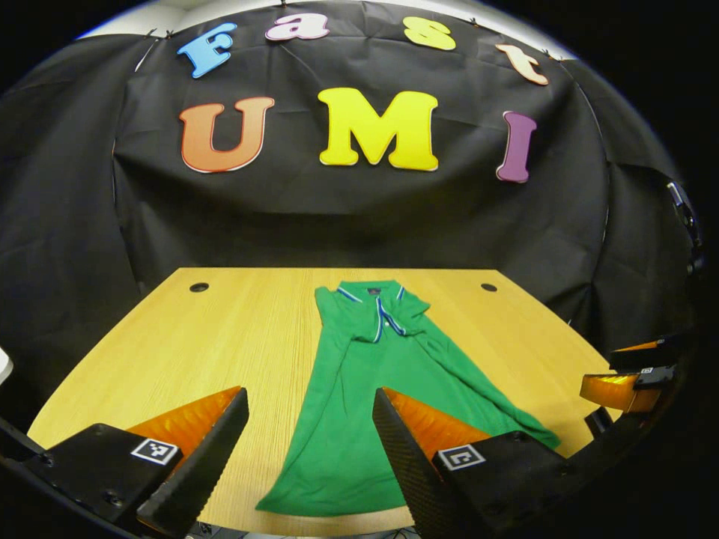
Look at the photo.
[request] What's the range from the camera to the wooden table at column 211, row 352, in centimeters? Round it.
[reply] about 30 cm
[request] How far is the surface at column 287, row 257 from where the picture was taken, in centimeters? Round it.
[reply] about 62 cm
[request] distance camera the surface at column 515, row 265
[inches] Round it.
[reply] about 31 in
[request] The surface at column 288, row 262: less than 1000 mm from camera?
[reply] yes
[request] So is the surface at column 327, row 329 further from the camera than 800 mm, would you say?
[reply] no
